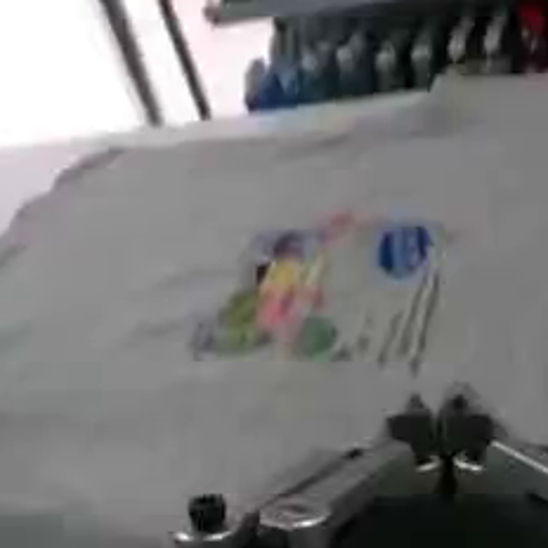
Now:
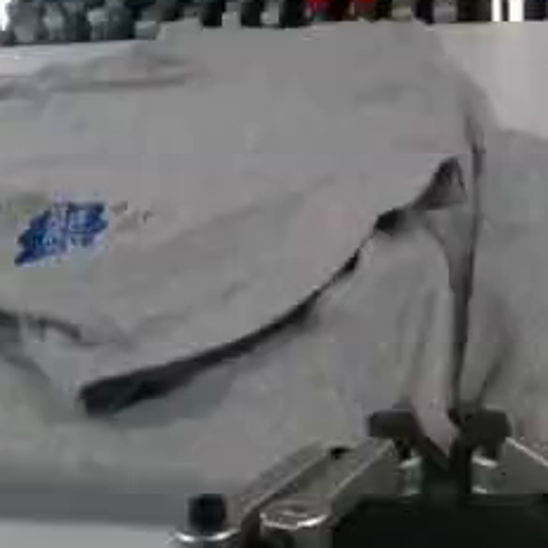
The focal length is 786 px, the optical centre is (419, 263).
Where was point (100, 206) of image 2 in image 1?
[424, 231]
